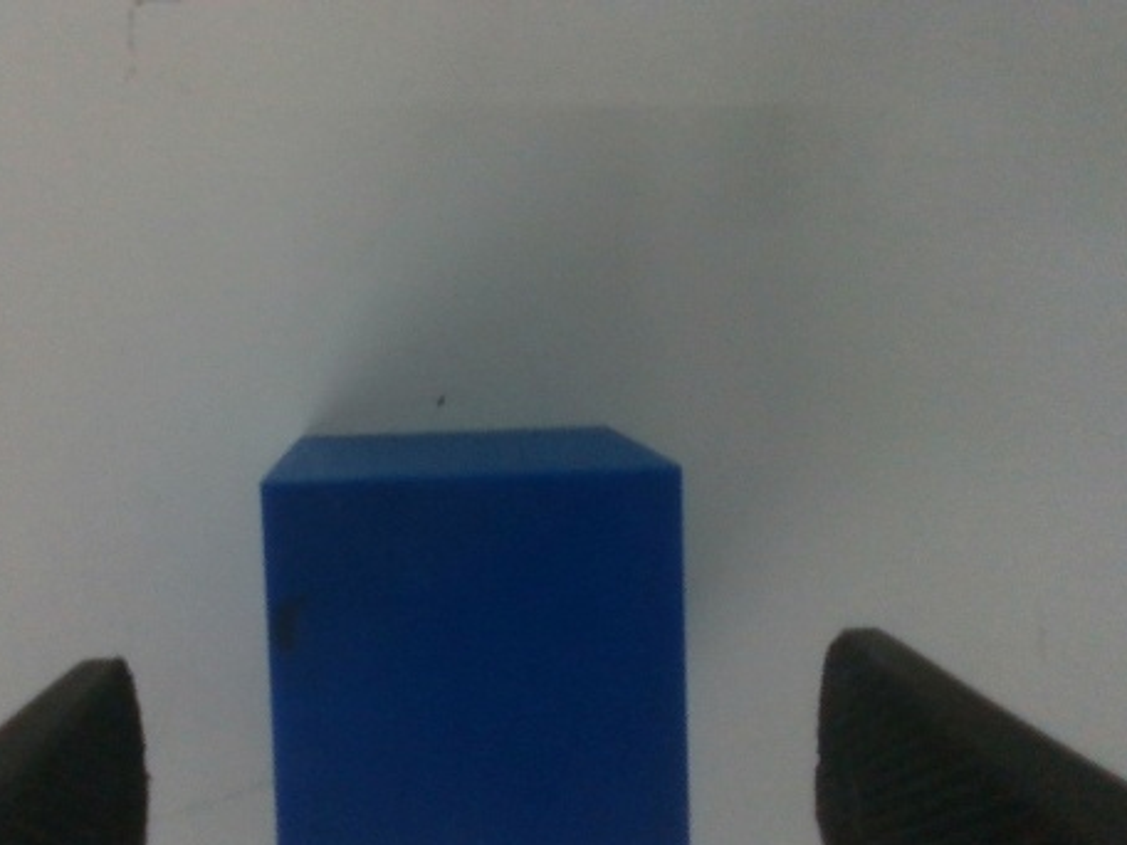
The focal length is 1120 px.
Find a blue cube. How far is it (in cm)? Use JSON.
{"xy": [475, 547], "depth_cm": 13.5}
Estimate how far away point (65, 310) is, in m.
0.17
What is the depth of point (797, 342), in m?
0.18
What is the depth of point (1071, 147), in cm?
18.3
